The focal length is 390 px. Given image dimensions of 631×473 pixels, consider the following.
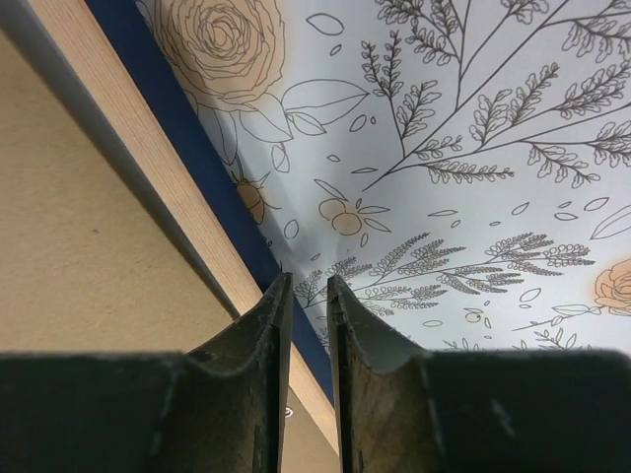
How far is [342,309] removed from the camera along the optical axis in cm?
10.6

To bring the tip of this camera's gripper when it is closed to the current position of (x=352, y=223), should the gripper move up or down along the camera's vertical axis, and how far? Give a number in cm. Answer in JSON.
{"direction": "up", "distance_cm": 2.3}

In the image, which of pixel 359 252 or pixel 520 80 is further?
pixel 359 252

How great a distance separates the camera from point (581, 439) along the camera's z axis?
0.099 ft

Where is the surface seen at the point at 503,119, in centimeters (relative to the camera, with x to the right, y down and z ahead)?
(5.4, -3.3, 10.9)

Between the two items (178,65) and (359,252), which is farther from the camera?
(359,252)

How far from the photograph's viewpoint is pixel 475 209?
12.7cm

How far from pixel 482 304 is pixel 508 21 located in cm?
10.1

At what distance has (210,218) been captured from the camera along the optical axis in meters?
0.130

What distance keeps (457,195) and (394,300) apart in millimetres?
54

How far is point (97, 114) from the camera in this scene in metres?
0.125

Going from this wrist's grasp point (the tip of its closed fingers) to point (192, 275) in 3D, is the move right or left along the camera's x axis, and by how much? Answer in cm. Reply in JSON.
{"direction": "left", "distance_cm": 5.0}

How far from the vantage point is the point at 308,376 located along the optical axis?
17.5 cm

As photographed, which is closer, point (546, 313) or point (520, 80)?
point (520, 80)

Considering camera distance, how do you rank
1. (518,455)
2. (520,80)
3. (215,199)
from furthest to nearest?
(215,199), (520,80), (518,455)

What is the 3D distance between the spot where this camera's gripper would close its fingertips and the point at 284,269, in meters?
0.015

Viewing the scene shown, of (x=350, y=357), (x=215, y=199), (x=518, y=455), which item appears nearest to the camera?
(x=518, y=455)

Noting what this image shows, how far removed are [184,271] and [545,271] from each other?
140mm

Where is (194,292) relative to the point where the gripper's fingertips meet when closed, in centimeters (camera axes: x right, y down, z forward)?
(-5.1, 0.6, 2.1)

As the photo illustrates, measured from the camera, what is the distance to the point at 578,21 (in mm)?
92

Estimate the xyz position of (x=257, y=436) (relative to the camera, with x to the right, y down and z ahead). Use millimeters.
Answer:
(-9, 34, 65)

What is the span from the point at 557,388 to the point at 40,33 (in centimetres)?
14.6

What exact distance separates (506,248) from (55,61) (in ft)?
0.518

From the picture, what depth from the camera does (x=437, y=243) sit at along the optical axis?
0.139 metres

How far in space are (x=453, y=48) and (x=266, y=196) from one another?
0.075 metres

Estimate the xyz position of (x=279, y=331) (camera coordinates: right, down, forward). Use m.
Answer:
(-0.009, 0.024, 0.098)

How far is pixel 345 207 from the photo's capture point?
13.6 centimetres
